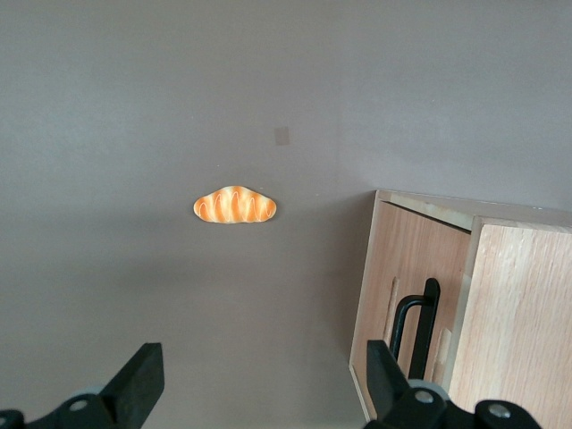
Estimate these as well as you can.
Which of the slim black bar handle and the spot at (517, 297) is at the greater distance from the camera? The slim black bar handle.
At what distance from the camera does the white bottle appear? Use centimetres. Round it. Not in view.
